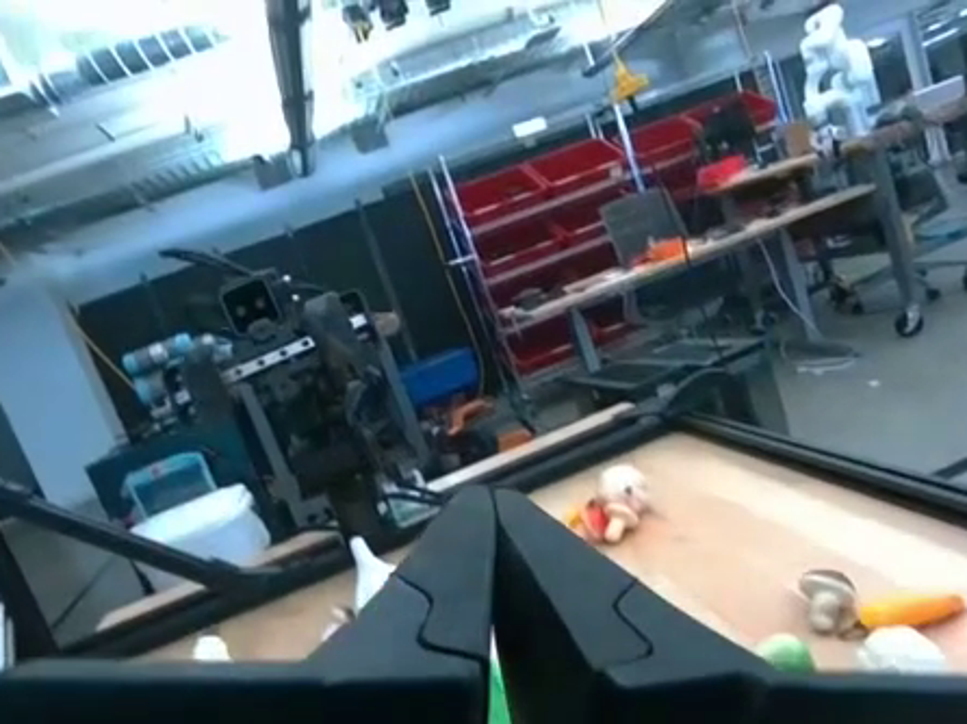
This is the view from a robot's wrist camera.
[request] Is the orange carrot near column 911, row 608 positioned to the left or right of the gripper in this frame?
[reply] right
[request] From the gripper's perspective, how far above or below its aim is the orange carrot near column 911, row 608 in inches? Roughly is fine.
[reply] 7 down
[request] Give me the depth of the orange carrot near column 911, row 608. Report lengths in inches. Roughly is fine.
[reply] 15
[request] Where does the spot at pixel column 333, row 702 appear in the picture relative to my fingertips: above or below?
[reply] below
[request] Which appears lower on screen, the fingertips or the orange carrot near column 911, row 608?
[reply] the orange carrot near column 911, row 608
